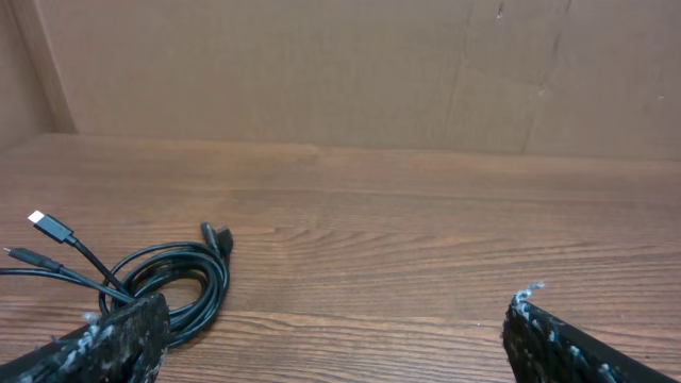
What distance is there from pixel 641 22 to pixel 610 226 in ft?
1.083

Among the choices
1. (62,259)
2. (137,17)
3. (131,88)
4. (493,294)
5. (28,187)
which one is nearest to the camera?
(493,294)

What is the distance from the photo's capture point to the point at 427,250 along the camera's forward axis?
0.373 m

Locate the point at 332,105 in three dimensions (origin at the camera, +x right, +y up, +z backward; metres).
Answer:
(-0.015, 0.148, -0.591)

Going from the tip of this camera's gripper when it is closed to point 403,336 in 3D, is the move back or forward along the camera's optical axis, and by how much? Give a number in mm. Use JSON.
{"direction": "forward", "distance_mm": 185}

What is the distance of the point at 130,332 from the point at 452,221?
0.390 meters

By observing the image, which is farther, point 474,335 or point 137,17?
point 137,17

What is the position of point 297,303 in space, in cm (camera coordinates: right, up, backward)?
(-3.9, -9.9, -30.6)

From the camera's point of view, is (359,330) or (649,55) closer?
(359,330)

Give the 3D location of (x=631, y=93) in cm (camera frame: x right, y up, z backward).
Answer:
(47.8, 16.3, -56.3)

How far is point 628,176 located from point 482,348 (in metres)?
0.463

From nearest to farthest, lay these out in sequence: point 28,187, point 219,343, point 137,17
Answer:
1. point 219,343
2. point 28,187
3. point 137,17

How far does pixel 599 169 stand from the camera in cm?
56.0

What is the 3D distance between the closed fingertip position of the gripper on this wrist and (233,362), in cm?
20.3

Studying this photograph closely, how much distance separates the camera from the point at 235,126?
616 millimetres

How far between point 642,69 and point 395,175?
433 mm

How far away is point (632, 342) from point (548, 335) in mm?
296

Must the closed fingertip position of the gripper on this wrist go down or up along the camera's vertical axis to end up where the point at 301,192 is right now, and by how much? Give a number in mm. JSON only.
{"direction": "up", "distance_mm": 34}

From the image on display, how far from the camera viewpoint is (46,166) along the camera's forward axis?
515 millimetres

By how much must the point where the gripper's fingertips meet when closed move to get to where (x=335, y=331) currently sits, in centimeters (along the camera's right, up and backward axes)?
(-0.4, -8.0, -18.7)

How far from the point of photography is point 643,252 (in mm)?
380

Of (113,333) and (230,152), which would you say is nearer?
(113,333)

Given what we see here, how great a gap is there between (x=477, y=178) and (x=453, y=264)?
0.693ft

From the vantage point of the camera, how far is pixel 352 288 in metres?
0.323

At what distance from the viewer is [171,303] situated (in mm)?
300

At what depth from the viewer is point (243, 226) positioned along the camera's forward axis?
40.1 centimetres

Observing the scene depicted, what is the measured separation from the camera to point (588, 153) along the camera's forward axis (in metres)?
0.617
